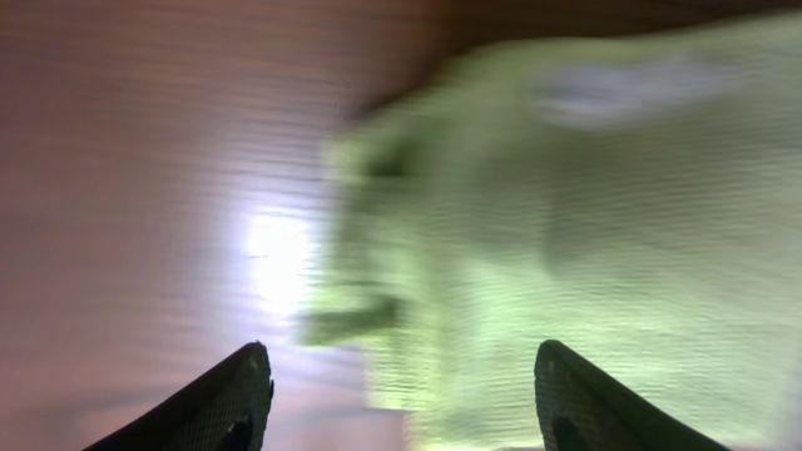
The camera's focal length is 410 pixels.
**Question:** How far are the tips of the gripper jaws from the green cloth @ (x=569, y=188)?
**Answer:** ~9.1 centimetres

